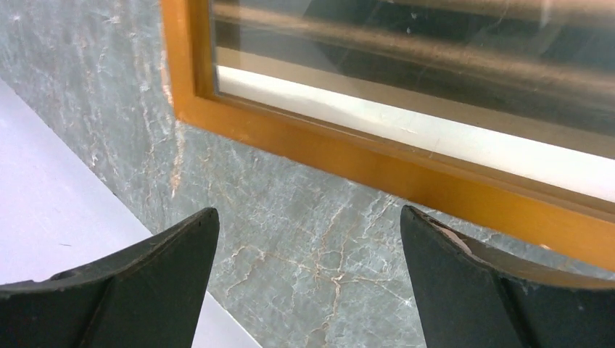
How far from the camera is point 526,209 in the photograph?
0.427 ft

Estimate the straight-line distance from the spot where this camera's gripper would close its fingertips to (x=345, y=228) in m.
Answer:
0.063

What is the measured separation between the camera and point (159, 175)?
0.285 meters

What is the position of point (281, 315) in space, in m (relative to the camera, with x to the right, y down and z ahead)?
(-0.029, 0.131, 0.291)

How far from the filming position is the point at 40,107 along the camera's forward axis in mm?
338

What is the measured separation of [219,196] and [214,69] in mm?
103

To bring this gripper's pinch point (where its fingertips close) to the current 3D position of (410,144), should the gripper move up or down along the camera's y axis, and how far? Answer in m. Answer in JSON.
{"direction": "up", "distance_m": 0.034}

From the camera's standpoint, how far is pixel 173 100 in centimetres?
20.7

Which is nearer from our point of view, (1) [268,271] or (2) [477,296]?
(2) [477,296]

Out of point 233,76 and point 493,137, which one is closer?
point 493,137

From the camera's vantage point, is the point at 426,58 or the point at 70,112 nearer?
the point at 426,58

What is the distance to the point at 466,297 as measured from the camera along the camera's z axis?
0.279ft

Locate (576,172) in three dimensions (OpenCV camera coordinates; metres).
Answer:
(0.110, -0.001, 0.129)

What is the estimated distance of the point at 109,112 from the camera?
0.277 metres

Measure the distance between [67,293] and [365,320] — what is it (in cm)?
21.8

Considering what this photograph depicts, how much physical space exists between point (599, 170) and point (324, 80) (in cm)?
12.6

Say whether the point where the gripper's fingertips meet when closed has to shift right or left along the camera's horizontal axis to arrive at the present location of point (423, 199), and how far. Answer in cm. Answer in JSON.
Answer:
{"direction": "right", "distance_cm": 5.5}

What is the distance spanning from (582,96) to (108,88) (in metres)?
0.314

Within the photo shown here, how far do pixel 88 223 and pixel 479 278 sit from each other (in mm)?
430

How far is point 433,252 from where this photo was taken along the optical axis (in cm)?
10.8

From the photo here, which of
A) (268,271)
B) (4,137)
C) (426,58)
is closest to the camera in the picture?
(426,58)

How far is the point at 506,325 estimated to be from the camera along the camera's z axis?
6.8cm

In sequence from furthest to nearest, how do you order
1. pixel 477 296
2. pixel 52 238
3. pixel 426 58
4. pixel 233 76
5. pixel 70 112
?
pixel 52 238 > pixel 70 112 > pixel 233 76 > pixel 426 58 > pixel 477 296

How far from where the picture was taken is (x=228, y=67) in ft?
0.628

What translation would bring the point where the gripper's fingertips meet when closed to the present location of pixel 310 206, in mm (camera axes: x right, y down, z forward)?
(0, 3, 63)

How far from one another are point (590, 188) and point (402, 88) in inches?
3.49

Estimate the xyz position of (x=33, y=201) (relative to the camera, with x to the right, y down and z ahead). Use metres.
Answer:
(-0.320, 0.031, 0.356)
